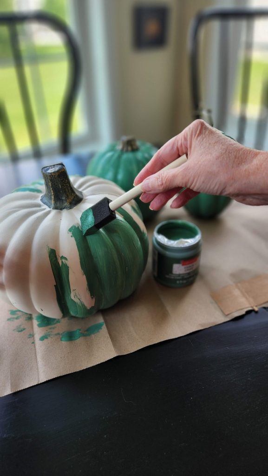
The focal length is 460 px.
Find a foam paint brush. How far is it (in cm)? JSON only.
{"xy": [110, 206], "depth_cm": 53.0}
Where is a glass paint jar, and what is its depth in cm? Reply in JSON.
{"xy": [176, 253], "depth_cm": 60.2}
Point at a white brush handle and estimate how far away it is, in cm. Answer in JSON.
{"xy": [138, 188], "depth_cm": 54.2}
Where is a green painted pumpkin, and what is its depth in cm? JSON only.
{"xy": [123, 165], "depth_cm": 72.9}
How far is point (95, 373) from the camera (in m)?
0.530
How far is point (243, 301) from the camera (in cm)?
61.3
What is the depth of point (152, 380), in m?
0.519
